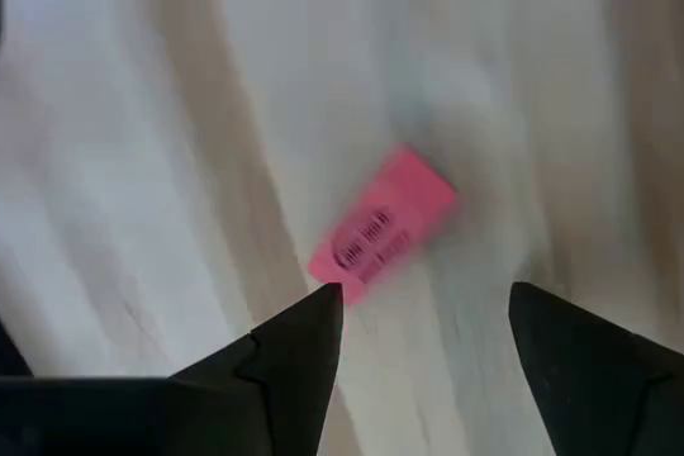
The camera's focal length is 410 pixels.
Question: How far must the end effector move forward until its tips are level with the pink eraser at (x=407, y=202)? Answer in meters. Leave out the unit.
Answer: 0.008

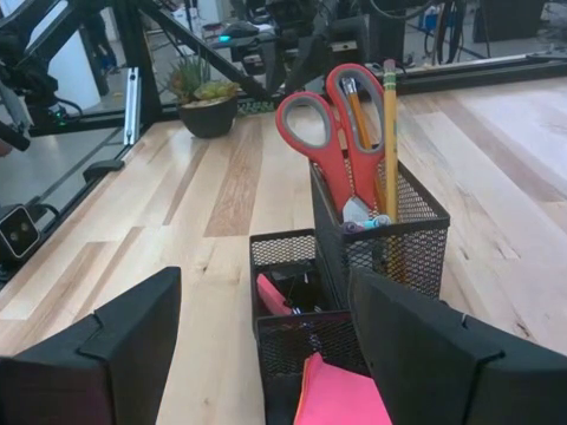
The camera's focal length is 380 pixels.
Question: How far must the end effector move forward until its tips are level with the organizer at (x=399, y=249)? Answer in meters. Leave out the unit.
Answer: 0.078

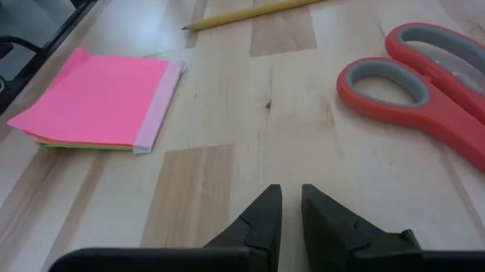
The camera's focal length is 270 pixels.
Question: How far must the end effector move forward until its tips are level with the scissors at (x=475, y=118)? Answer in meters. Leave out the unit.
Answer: 0.014

